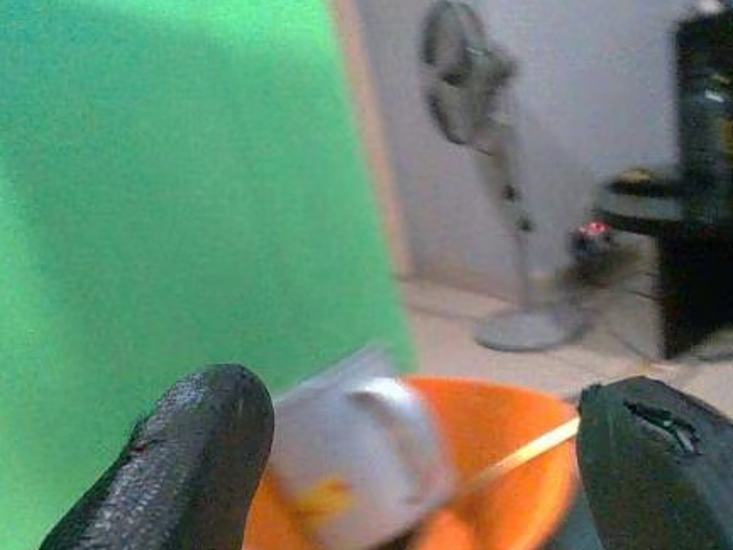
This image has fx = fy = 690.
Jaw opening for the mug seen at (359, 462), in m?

0.073 m

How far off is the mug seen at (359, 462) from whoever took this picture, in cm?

29.5 cm

